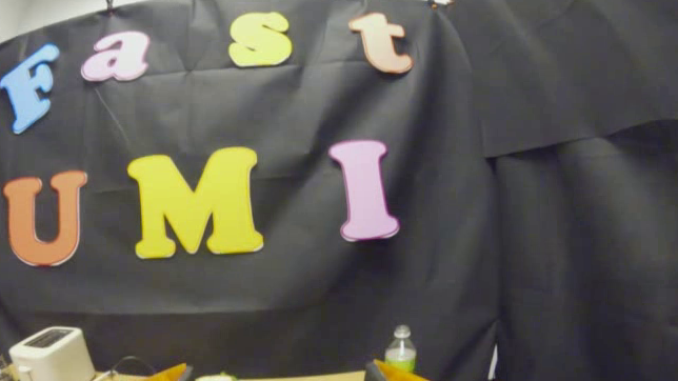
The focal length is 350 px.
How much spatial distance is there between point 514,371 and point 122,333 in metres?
1.180

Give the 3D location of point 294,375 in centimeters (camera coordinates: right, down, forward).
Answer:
(-11.0, 60.3, 84.3)

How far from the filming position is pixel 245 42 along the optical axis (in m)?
0.994

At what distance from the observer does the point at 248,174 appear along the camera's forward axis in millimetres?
917

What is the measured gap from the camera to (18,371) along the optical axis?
1.220 ft

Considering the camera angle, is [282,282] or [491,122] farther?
[491,122]

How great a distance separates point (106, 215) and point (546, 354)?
1.295 meters

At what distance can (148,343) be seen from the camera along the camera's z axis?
0.752m

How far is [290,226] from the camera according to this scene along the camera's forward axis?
3.003ft

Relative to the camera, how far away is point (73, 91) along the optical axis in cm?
79.8

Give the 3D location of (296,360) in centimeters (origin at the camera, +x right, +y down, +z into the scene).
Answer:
(-10.6, 54.8, 85.4)

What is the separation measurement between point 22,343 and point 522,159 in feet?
4.641

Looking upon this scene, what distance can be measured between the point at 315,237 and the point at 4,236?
987mm

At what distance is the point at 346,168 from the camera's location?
0.967 meters

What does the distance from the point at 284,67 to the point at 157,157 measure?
495 mm

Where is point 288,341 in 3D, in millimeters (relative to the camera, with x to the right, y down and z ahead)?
(-128, 479, 859)

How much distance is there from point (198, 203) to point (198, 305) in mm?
324

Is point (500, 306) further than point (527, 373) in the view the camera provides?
Yes

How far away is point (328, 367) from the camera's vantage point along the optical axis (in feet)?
2.861

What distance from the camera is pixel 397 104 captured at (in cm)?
103.2

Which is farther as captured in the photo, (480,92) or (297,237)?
(480,92)
